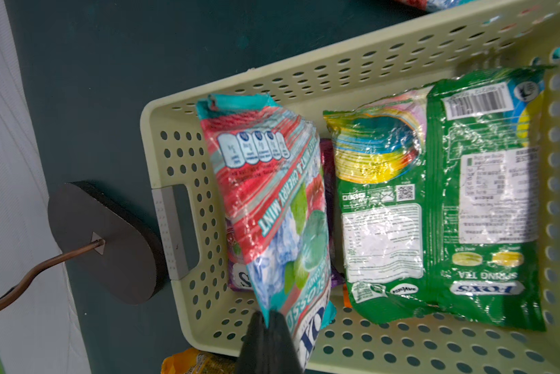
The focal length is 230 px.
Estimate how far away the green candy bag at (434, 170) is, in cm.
15.9
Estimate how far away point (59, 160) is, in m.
0.344
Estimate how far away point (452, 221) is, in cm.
16.1
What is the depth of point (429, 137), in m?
0.153
